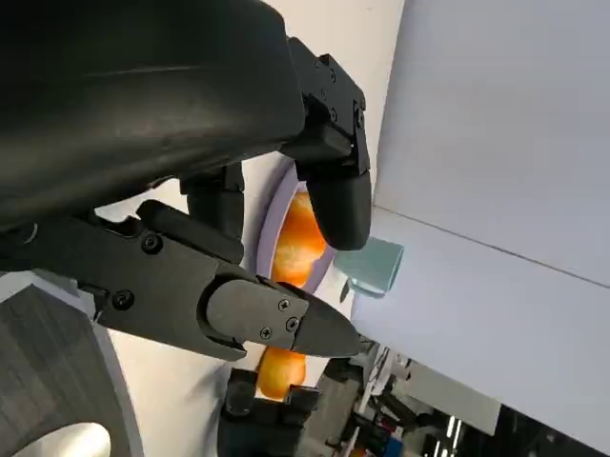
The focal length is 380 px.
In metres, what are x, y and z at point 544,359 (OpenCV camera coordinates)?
(0.424, 0.235, 0.671)

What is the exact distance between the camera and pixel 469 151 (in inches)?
22.86

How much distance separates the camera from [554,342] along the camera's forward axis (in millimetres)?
643

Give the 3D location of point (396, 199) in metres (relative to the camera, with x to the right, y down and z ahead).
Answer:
(0.162, -0.057, 0.703)

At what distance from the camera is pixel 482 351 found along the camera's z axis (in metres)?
0.749

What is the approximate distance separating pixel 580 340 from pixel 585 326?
0.033 meters

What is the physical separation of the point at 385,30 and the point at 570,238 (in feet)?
1.318

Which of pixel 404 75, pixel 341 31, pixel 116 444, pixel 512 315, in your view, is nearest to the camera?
pixel 341 31

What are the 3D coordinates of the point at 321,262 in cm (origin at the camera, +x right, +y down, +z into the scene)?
(1.5, 4.2, 48.7)

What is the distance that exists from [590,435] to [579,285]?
336 millimetres

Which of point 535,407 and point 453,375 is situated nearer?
point 535,407

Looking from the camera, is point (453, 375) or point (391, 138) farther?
point (453, 375)

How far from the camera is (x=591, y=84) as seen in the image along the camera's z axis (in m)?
0.454

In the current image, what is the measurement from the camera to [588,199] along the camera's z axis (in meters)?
0.512

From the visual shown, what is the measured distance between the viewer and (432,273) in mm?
735

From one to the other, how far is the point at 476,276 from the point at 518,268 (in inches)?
2.94

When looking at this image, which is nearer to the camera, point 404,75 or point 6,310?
point 404,75

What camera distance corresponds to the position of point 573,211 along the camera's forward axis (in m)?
0.531

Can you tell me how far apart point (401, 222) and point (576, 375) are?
403 mm

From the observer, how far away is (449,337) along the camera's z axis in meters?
0.785

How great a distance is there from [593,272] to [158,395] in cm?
60.2

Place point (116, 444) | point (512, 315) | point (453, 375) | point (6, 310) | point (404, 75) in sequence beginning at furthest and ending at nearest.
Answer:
point (116, 444) → point (6, 310) → point (453, 375) → point (512, 315) → point (404, 75)

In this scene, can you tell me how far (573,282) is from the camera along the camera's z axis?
0.576m
